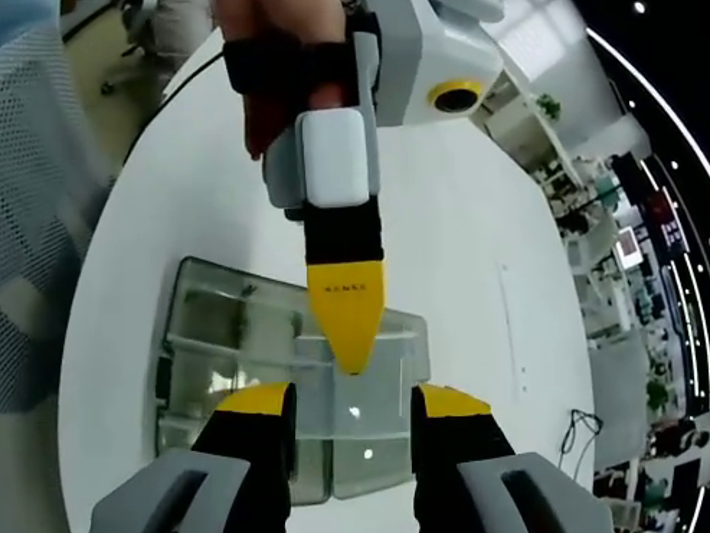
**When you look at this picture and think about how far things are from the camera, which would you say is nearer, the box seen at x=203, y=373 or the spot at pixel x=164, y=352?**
The spot at pixel x=164, y=352.

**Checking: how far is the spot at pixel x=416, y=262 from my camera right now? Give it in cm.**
38.1 cm.

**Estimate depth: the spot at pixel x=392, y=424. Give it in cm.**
24.4 cm.

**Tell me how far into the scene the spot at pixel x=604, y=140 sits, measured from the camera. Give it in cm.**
357.3 cm.

